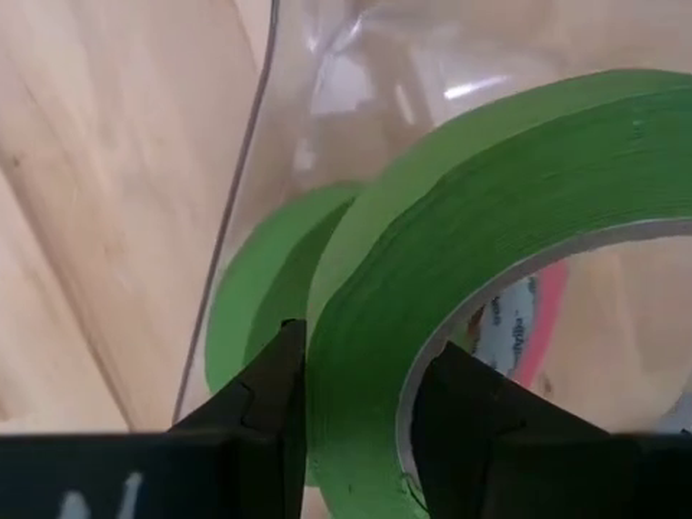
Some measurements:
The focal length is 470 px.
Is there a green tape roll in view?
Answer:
yes
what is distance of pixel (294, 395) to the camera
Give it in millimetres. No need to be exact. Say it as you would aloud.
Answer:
seventy-one millimetres
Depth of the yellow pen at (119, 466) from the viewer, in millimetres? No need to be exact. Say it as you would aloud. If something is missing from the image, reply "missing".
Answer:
missing
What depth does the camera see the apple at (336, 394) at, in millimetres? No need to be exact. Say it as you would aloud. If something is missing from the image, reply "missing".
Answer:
missing
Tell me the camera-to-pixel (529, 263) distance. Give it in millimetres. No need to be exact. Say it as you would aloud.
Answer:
seventy-eight millimetres
